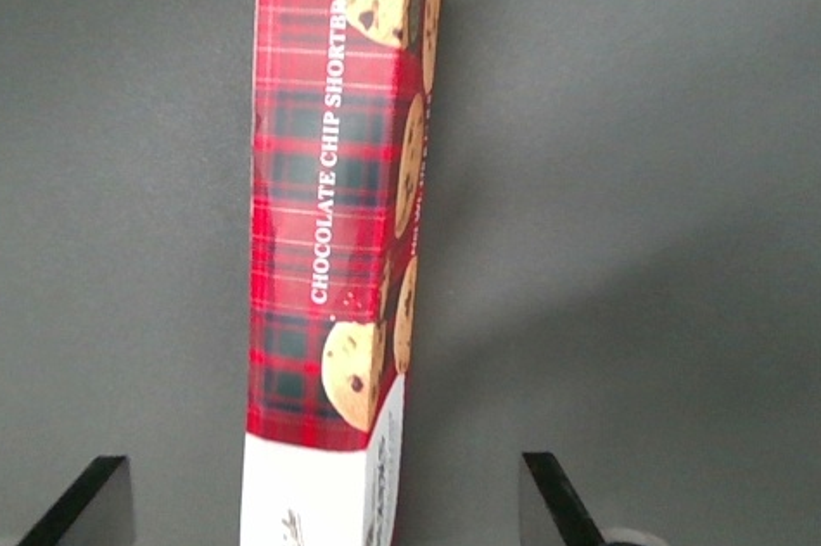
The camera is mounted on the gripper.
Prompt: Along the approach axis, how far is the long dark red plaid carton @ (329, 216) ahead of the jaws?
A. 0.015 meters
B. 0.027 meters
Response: B. 0.027 meters

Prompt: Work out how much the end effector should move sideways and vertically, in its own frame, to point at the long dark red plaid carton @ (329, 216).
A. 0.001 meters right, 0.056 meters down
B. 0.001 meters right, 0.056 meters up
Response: B. 0.001 meters right, 0.056 meters up

